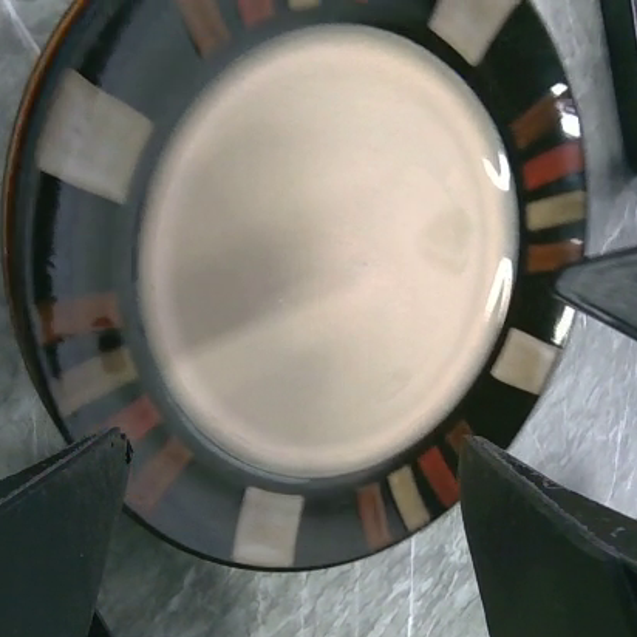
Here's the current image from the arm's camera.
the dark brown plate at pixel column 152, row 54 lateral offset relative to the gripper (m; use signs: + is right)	-0.04
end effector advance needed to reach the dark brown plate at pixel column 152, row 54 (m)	0.09
